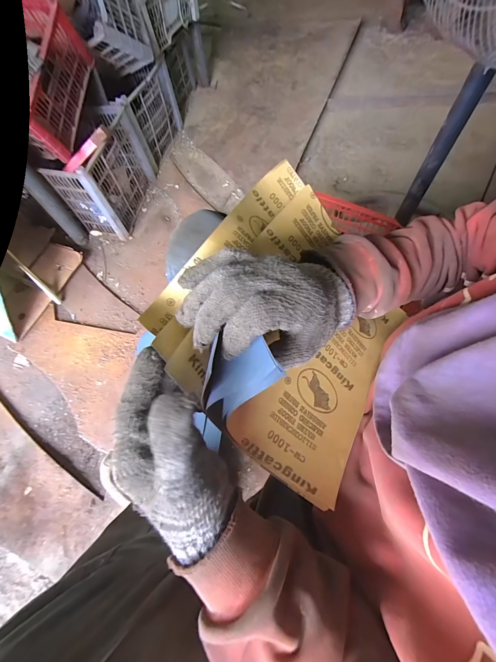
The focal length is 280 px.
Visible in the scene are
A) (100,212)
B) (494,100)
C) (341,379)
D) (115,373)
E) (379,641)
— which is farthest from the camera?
(494,100)

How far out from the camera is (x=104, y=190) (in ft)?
2.843

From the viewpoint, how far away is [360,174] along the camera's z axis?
0.986 meters

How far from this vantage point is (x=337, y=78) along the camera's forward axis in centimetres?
116.5

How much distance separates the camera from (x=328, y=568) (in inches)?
10.08

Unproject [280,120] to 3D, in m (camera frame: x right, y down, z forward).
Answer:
(0.124, -0.802, 1.070)

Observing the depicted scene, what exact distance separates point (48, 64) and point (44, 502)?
99.2 cm

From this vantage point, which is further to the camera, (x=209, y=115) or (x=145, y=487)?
(x=209, y=115)

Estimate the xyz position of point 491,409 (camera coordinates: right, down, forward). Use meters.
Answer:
(0.153, 0.049, 0.177)

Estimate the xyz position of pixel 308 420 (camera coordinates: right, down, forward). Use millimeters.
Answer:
(67, 101, 314)

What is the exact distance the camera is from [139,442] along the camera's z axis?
22.1 centimetres

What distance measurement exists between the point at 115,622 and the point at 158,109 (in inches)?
49.06

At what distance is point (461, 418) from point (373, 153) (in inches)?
43.40

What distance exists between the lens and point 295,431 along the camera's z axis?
0.305 meters

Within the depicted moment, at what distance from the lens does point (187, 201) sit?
0.969m

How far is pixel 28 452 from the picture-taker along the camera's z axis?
2.214ft

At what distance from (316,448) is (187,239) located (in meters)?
0.264

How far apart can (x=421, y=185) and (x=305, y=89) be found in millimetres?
829

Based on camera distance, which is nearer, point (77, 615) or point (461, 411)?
point (461, 411)

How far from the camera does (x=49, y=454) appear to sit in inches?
26.45

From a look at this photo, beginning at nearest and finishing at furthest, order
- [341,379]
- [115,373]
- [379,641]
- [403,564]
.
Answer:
[379,641]
[403,564]
[341,379]
[115,373]

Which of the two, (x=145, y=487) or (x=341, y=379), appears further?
(x=341, y=379)

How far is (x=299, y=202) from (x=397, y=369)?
0.220 metres
